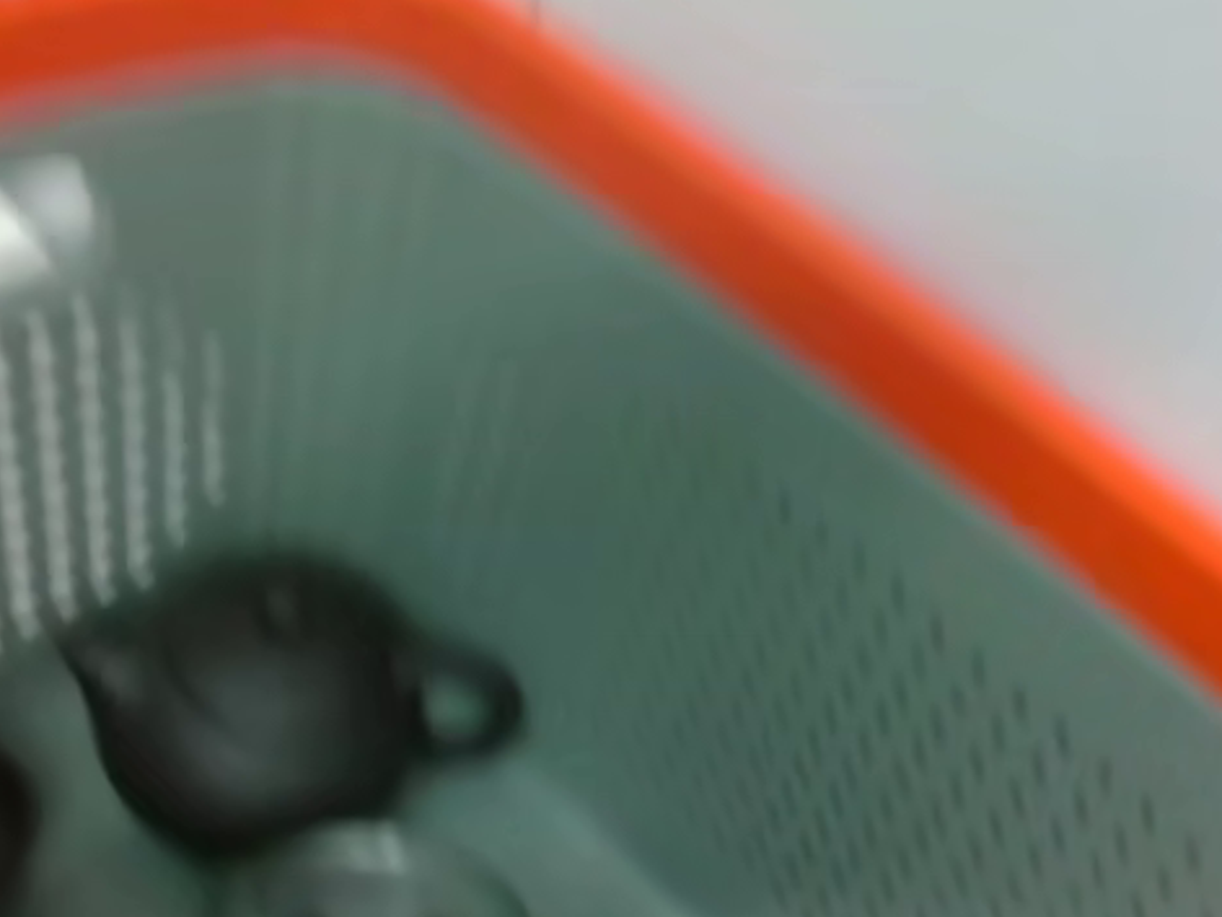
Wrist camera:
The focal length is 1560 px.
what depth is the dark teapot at 36.8 cm.
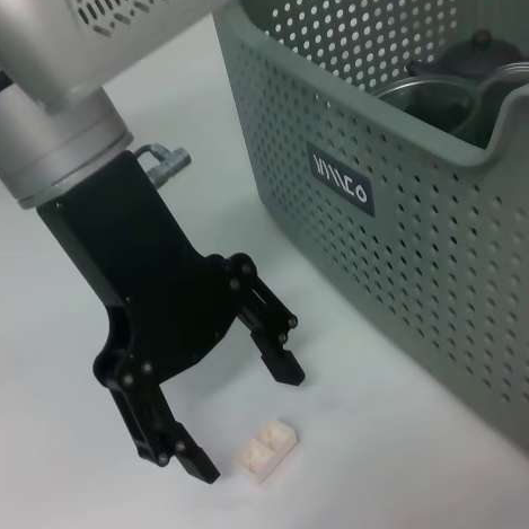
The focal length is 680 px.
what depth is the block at 34.2 cm.
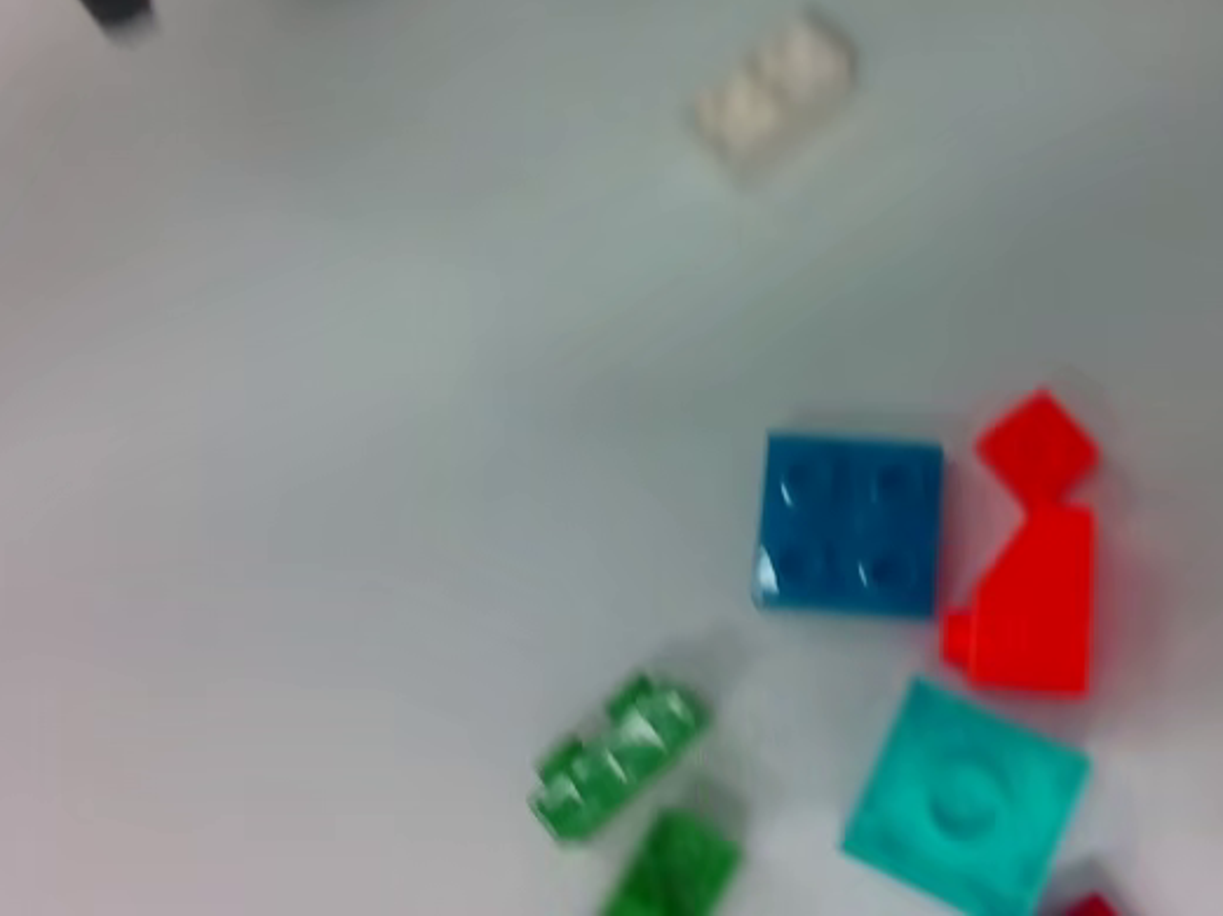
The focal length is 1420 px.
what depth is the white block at 27.6 cm.
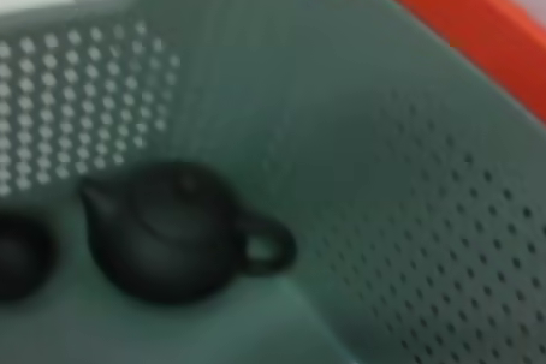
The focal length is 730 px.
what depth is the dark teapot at 33.7 cm.
